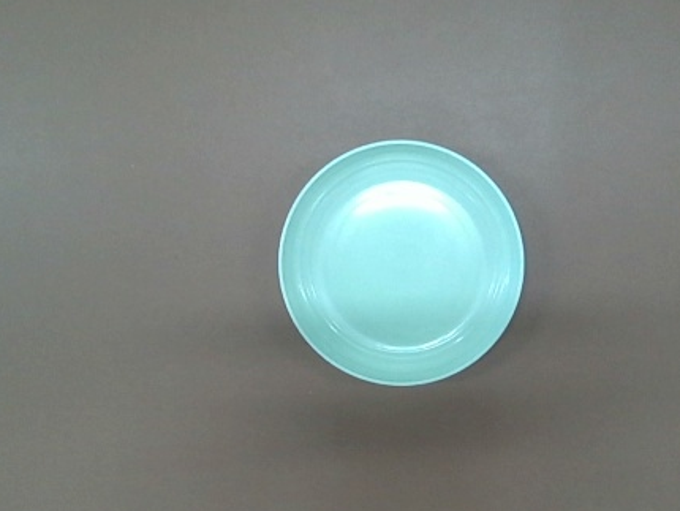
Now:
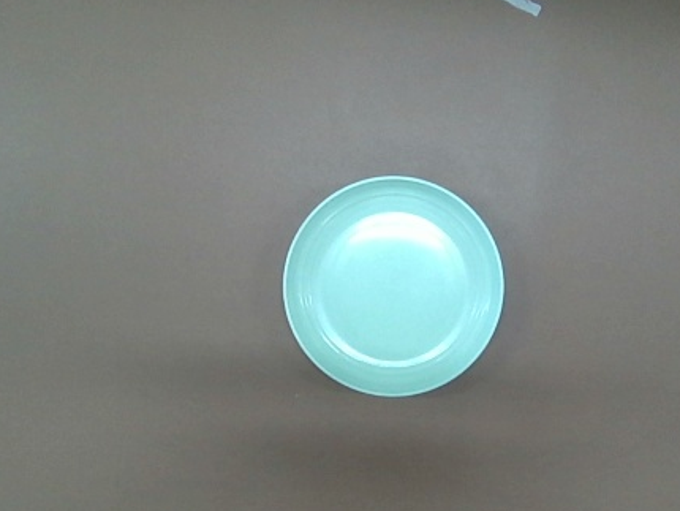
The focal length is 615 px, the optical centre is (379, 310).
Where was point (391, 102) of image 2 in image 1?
[376, 56]
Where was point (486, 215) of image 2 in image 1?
[496, 173]
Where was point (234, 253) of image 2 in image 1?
[225, 245]
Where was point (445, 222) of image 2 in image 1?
[450, 185]
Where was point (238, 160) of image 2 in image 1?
[216, 143]
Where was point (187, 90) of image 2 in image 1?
[152, 72]
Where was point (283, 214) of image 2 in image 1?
[272, 196]
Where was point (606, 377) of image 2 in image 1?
[650, 340]
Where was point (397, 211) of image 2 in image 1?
[396, 179]
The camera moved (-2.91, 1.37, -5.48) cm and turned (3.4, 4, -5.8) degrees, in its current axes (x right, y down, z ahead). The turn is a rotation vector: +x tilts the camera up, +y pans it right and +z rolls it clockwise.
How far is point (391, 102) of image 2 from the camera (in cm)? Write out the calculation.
Same point in image 1: (376, 56)
Lens distortion: small
Without the rotation = (376, 56) rotated by (-3.4, -4, 5.8) degrees = (357, 96)
Parallax in x = 357 - 391 = -34 px
Pixels from centre = 357 - 379 = -22 px
Depth = (focal length × move right - pixels from centre × move ahead) / parallax = (615 × (-2.91) - (-22) × (-5.48)) / (-34) = (-1789.65 - 120.56) / (-34) = -1910.21 / (-34) = 56.2 cm
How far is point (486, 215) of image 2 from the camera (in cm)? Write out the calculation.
Same point in image 1: (496, 173)
Lens distortion: small
Without the rotation = (496, 173) rotated by (-3.4, -4, 5.8) degrees = (462, 222)
Parallax in x = 462 - 486 = -24 px
Pixels from centre = 462 - 379 = 83 px
Depth = (focal length × move right - pixels from centre × move ahead) / parallax = (615 × (-2.91) - 83 × (-5.48)) / (-24) = (-1789.65 - (-454.84)) / (-24) = -1334.81 / (-24) = 55.6 cm
